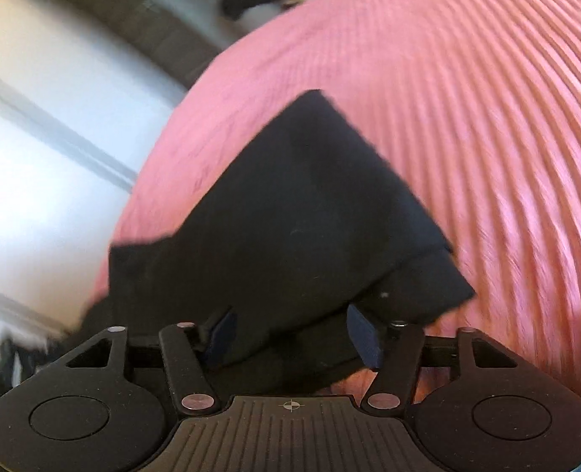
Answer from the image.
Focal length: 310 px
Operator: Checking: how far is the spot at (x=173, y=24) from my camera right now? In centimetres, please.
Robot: In this image, the depth of the spot at (x=173, y=24) is roughly 216 cm.
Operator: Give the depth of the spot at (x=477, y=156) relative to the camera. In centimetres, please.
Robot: From where the picture was taken, the spot at (x=477, y=156) is about 16 cm away.
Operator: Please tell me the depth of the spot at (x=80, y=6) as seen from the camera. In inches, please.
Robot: The spot at (x=80, y=6) sits 76 in from the camera.
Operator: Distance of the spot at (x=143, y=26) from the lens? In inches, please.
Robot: The distance between the lens and the spot at (x=143, y=26) is 87 in.
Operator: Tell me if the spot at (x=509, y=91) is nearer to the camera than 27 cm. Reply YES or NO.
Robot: YES
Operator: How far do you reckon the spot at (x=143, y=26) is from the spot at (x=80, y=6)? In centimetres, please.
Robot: Taking depth into account, the spot at (x=143, y=26) and the spot at (x=80, y=6) are 83 cm apart.
